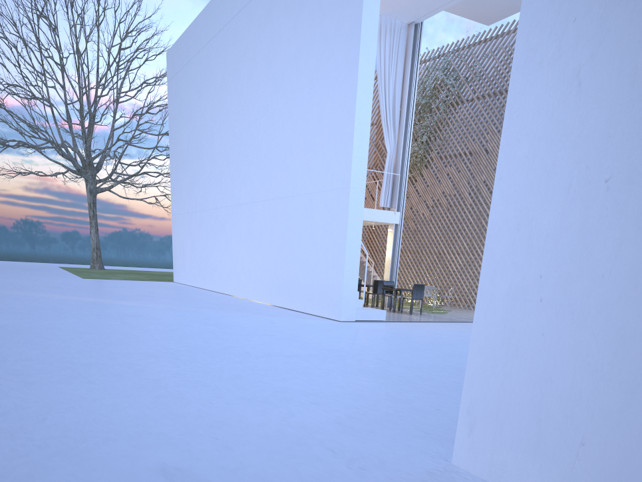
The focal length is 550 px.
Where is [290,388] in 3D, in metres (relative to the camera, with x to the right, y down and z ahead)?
(-0.16, 0.72, 2.81)

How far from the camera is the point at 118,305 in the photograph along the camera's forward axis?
6735mm

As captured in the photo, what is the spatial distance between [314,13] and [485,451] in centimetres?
652

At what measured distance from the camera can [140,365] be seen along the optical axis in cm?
320

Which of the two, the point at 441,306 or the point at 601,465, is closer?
the point at 601,465

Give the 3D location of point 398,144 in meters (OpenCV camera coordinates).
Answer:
(1.12, -1.29, 9.15)

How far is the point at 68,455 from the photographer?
1.65 m

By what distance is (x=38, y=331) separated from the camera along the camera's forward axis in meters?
4.28

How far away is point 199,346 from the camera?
403 cm

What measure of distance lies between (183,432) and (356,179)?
4.80 meters

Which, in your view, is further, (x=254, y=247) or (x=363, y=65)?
(x=254, y=247)

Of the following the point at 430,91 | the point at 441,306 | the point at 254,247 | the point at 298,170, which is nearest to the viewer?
the point at 298,170

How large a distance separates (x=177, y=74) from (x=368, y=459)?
38.4ft

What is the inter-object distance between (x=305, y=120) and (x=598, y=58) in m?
6.05

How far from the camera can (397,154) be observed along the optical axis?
30.0 ft

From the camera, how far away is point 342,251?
21.3 feet

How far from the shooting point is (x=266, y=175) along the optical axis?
8.49 metres

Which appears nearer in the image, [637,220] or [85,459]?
[637,220]

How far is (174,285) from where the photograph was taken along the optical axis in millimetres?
11894

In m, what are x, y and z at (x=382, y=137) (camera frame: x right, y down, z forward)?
(1.21, -1.85, 12.36)

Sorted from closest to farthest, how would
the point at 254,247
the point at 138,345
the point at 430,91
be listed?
the point at 138,345 < the point at 254,247 < the point at 430,91

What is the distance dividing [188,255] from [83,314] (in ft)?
21.0

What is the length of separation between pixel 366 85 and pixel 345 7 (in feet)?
2.61
